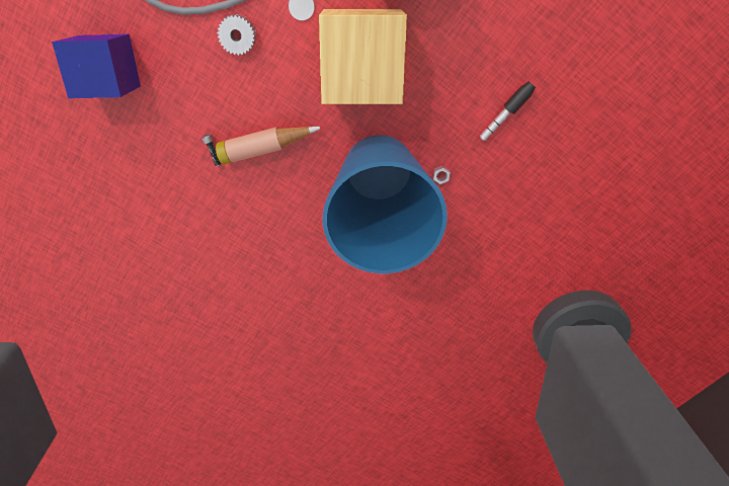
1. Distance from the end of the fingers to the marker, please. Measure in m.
0.33 metres from the fingertips.
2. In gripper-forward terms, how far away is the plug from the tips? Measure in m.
0.33 metres.
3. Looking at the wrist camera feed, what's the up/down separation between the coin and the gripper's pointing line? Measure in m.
About 0.04 metres up.
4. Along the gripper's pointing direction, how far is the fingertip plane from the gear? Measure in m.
Still 0.33 metres.
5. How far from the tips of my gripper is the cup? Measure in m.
Roughly 0.34 metres.
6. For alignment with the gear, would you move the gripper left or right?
Left for the gear.
